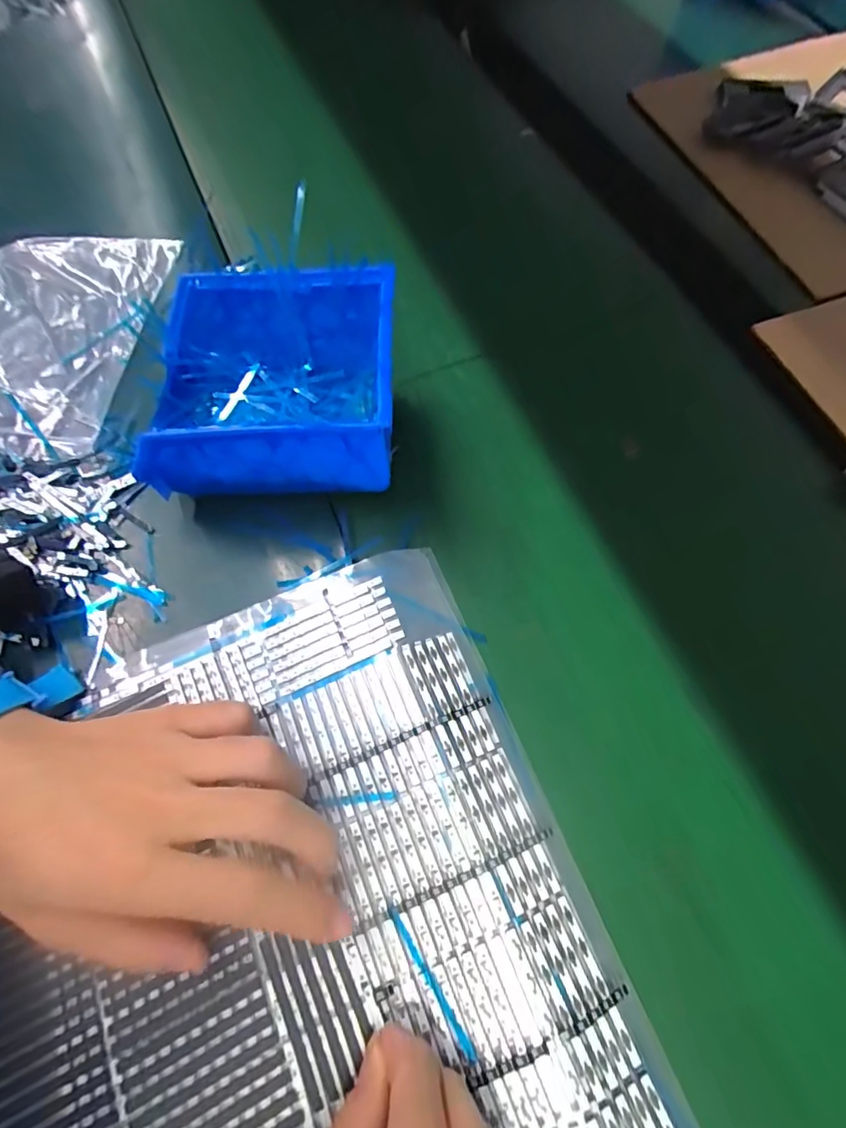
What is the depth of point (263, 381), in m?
0.261
